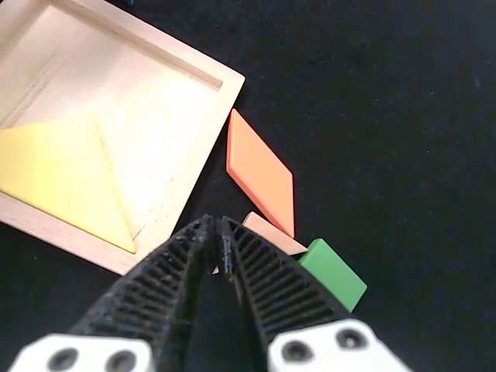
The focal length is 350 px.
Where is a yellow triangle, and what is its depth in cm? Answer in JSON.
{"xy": [56, 170], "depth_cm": 15.7}
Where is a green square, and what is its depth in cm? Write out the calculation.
Position in the image: (321, 260)
Edge pixels: (308, 248), (359, 298)
Span in the image = √((359 - 308)² + (298 - 248)²) = 71 px
Actual span ≈ 3.4 cm
Depth = focal length · actual span / span in the image = 350 · 3.4 / 71 = 16.8 cm
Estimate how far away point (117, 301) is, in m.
0.090
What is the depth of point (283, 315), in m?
0.087
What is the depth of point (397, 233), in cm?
20.5
